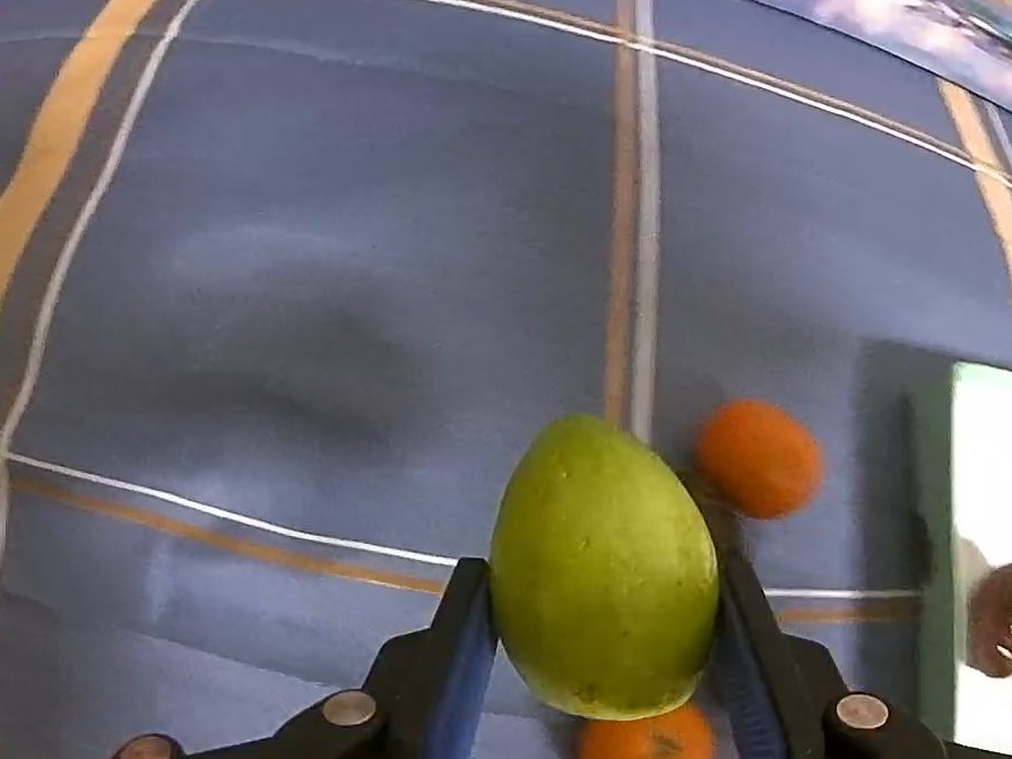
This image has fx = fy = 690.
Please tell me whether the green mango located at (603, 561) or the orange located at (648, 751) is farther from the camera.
The orange

